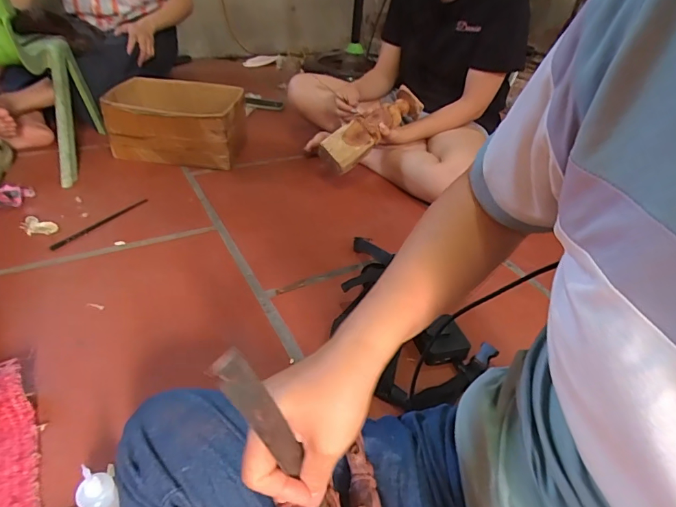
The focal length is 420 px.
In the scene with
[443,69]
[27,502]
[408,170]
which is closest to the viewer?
[27,502]

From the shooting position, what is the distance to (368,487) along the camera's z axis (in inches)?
13.91

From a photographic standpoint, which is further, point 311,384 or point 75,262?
point 75,262

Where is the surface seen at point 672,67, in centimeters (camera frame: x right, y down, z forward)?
(13.7, -7.6, 17.1)

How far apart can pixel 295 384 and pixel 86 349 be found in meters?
0.494

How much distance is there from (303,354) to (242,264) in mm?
240

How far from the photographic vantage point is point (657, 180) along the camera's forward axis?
178mm

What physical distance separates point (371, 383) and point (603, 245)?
165 millimetres

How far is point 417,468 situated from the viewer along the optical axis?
1.222 feet

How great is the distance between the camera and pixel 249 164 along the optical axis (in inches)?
44.48

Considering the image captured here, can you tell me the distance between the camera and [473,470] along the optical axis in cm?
30.7

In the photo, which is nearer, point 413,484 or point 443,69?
point 413,484

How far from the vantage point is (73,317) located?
670mm

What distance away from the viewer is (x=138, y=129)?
3.370ft

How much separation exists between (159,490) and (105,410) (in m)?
0.258

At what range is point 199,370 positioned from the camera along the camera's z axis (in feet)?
2.062

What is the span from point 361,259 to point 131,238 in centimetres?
46.3

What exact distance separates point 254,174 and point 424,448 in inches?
33.58

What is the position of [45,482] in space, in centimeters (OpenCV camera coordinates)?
(-33.3, 26.1, 47.7)

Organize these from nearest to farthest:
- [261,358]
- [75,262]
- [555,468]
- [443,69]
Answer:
[555,468] → [261,358] → [75,262] → [443,69]

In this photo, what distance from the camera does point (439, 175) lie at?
0.987 m

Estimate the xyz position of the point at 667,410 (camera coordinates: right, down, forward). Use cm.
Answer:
(13.4, 6.4, 17.0)

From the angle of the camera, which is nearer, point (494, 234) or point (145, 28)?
point (494, 234)
